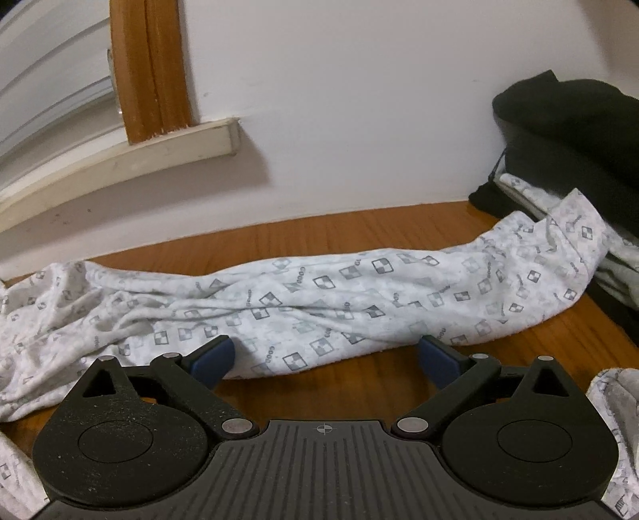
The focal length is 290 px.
**Looking at this photo, would you say pixel (170, 255) is nearer to the camera than pixel (185, 426)? Write 1 for yes and 0 for no.**
0

**depth of pixel (476, 210) relative to pixel (437, 31), how much more
(in mm)**
85 mm.

**What's the distance to pixel (520, 310) from the camera position in mm?**
166 mm.

**How far from pixel (170, 255) is pixel (476, 210) in mm?**
349 mm.

**Looking at this photo, what's the depth of pixel (416, 67) in mm?**
259 mm.

**Pixel (108, 73) — depth in mm?**
220 mm.

